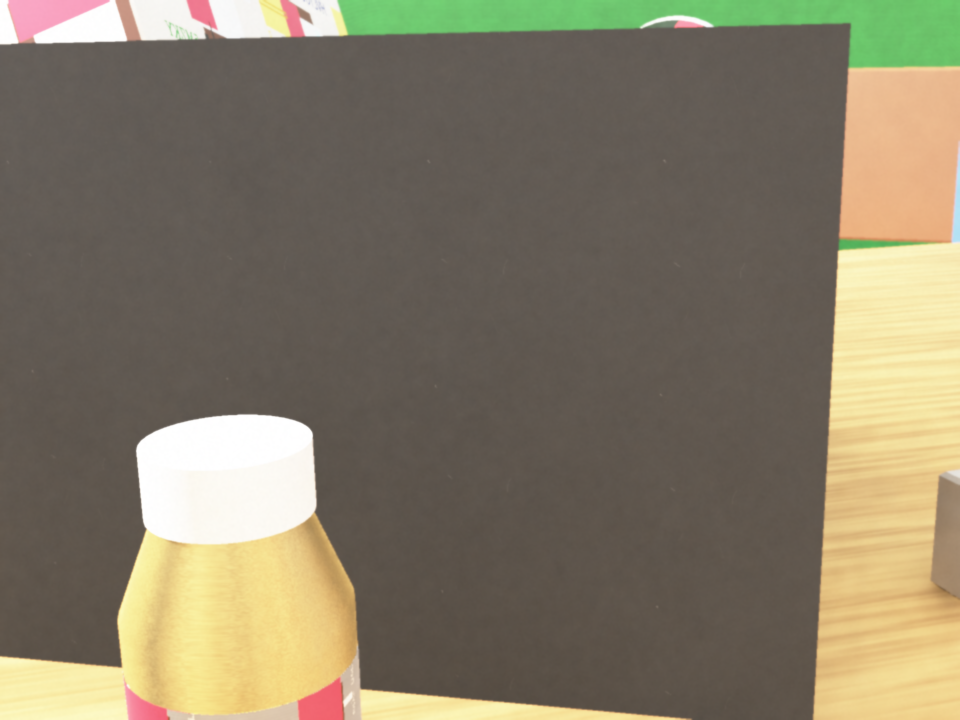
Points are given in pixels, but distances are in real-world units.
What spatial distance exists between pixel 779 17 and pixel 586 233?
361.1 cm

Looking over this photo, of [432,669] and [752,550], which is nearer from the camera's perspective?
[752,550]

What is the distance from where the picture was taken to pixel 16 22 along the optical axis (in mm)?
340

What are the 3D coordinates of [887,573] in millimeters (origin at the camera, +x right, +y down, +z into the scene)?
(131, 69, 389)

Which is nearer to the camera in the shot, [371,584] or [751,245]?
[751,245]

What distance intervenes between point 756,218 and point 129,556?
0.618ft

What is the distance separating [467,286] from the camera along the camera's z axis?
11.47 inches

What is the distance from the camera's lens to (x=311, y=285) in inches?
11.79

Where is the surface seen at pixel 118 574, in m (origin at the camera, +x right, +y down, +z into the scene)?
(-0.099, 0.059, 0.332)

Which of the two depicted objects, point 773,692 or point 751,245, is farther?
point 773,692

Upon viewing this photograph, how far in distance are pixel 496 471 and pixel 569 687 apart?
0.200ft

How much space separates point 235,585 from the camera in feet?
0.66

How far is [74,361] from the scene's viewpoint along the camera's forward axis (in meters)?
0.32

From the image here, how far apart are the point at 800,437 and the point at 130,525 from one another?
0.18 meters

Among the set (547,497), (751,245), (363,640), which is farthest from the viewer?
(363,640)

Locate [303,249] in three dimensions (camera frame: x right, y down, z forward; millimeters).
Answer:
(-43, -27, 297)

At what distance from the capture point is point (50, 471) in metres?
0.33

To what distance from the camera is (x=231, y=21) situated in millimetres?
398

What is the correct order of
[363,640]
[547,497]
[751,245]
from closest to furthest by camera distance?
[751,245], [547,497], [363,640]

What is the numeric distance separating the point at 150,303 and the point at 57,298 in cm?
2.6

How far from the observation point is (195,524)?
200mm

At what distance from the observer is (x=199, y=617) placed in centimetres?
20.1

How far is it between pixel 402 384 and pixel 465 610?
0.06 metres
